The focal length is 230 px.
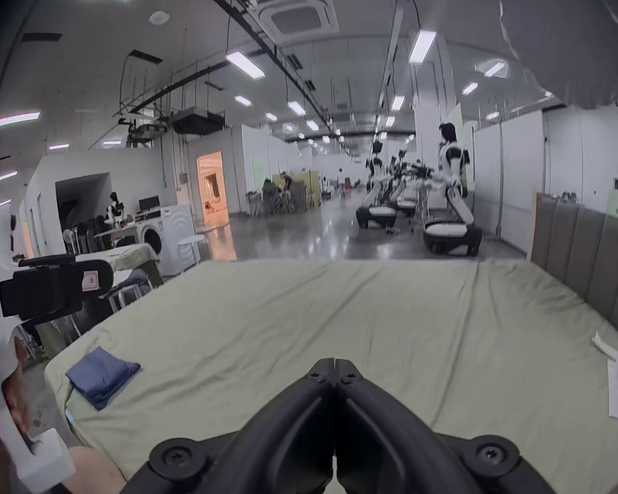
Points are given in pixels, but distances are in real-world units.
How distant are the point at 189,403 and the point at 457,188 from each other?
291.4cm

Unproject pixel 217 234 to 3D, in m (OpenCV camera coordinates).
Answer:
(-2.262, -0.331, 5.426)

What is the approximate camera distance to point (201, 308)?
0.789 m

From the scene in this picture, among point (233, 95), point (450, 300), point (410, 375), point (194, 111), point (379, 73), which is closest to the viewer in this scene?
point (410, 375)

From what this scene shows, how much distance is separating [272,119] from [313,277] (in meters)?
8.807

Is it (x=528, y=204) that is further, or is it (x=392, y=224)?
(x=392, y=224)

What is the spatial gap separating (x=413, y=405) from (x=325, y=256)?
2.635 m

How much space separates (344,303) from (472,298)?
1.487ft

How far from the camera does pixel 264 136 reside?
8104 mm

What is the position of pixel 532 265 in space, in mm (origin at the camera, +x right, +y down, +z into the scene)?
(1152, 66, 799)

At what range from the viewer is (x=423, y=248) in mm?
2787

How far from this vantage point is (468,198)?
12.589 ft

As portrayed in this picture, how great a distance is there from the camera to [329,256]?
2928 millimetres

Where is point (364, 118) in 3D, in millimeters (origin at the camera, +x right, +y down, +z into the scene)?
(1969, -4893, 7675)

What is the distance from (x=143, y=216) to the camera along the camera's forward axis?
2.464m

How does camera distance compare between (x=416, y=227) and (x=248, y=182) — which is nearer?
(x=416, y=227)

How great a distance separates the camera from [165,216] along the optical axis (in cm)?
244.5

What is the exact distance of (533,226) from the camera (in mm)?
825

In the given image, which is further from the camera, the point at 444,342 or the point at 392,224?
the point at 392,224

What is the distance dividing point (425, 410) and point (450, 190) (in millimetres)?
2635

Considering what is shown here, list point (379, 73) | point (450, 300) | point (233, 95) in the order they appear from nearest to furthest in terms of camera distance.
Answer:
point (450, 300)
point (379, 73)
point (233, 95)

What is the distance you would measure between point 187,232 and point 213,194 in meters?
5.978

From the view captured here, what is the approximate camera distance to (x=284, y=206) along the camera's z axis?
7428mm
